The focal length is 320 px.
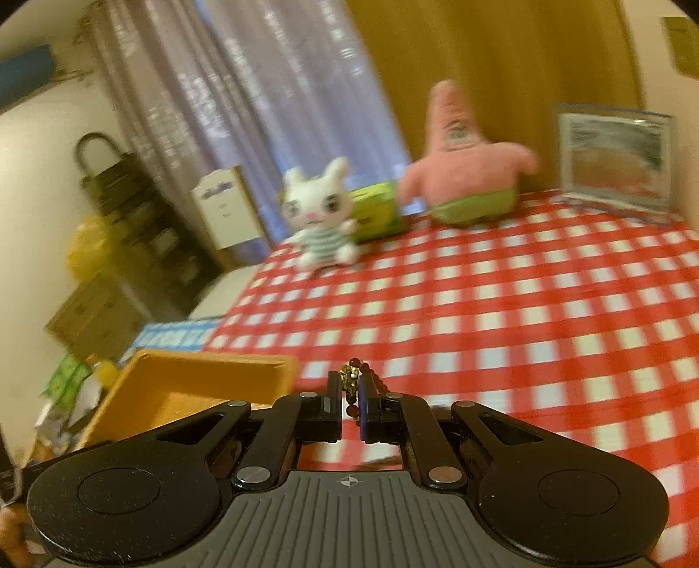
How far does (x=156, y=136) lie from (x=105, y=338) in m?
1.286

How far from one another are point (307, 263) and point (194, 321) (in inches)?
36.73

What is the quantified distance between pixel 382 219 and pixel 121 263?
71.04 inches

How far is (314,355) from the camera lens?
43.8 centimetres

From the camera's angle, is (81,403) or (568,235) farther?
(81,403)

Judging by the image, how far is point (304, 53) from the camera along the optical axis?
3.720ft

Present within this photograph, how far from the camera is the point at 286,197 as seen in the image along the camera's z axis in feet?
1.836

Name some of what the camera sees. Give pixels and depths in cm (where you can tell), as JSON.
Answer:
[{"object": "desk", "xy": [503, 315], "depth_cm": 35.8}, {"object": "little gold charm", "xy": [351, 379]}]

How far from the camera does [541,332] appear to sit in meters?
0.314

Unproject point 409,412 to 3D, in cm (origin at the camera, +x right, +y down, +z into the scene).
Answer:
(1.7, 3.0, 8.5)

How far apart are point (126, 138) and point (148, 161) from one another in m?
0.291

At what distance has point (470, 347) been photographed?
1.130ft

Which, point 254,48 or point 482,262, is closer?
point 482,262

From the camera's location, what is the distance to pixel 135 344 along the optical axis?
136.8 cm

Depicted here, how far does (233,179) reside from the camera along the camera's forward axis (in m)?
1.384

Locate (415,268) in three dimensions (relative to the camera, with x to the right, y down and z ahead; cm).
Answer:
(10.4, -5.3, 50.0)

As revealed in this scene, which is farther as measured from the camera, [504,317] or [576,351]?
[504,317]

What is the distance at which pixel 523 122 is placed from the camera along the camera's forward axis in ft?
1.497
